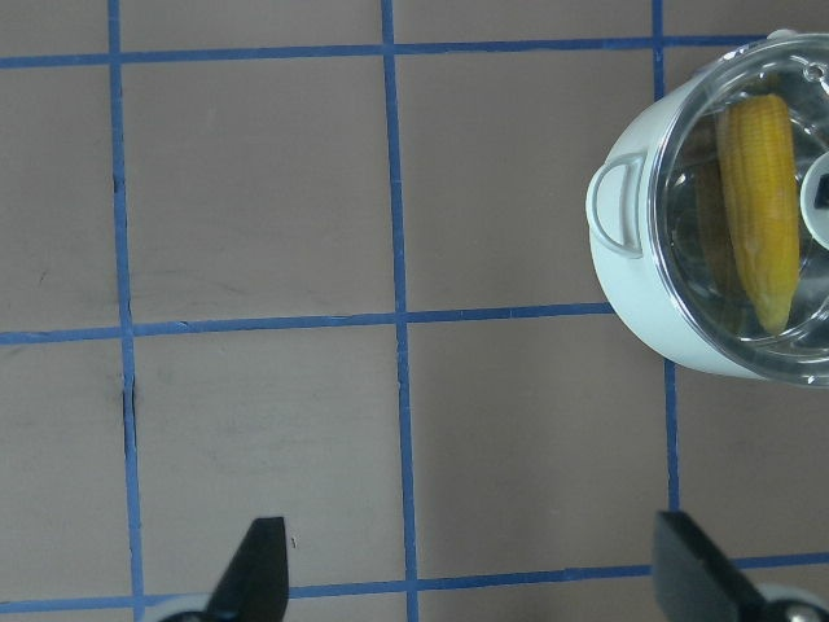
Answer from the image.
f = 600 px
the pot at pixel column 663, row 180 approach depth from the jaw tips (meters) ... 0.255
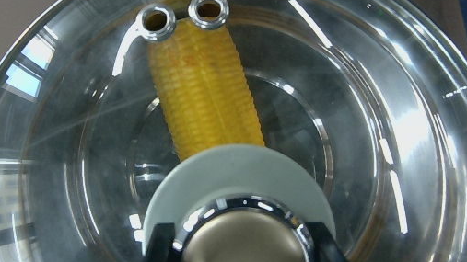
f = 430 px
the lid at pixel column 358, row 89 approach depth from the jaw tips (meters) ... 0.081
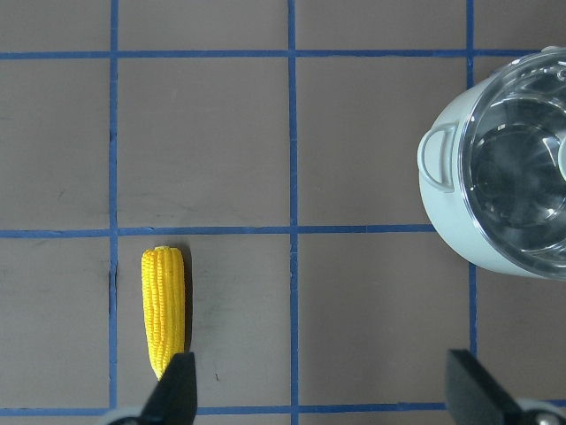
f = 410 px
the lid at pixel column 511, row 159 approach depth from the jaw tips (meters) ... 0.351
